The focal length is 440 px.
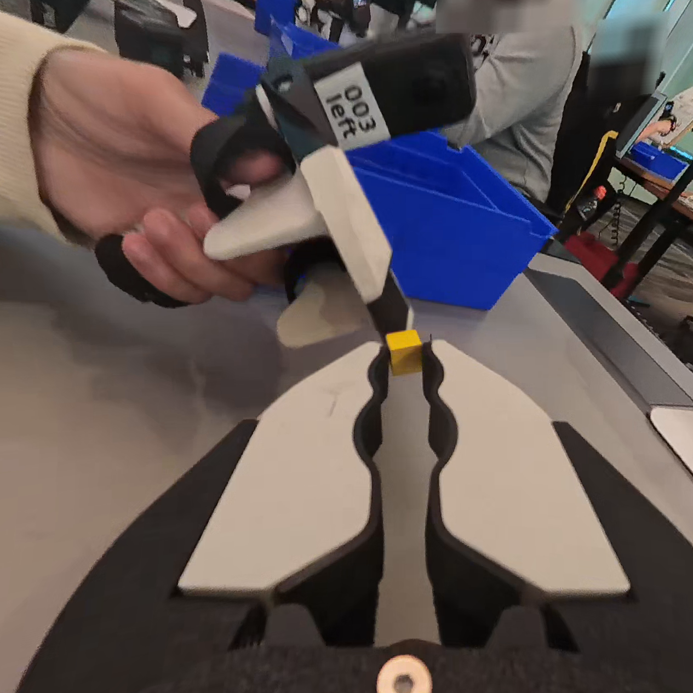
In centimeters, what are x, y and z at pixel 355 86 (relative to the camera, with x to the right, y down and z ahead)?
(0.8, -12.9, 23.6)

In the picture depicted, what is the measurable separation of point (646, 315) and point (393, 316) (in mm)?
3196

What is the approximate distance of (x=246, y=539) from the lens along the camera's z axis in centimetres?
7.0

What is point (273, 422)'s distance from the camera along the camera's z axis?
0.096m

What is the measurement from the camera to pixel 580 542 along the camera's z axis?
0.062 metres

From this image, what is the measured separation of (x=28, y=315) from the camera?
271mm

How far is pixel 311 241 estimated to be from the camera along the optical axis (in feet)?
0.726

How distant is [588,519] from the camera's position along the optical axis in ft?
0.216

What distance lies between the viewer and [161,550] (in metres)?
0.070

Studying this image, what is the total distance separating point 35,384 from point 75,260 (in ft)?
0.374

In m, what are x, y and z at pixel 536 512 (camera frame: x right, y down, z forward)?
(0.032, 0.028, 0.068)

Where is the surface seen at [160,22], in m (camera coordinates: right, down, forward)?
(-0.243, -0.439, 0.692)

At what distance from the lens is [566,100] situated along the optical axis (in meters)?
1.248

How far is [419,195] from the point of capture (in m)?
0.339
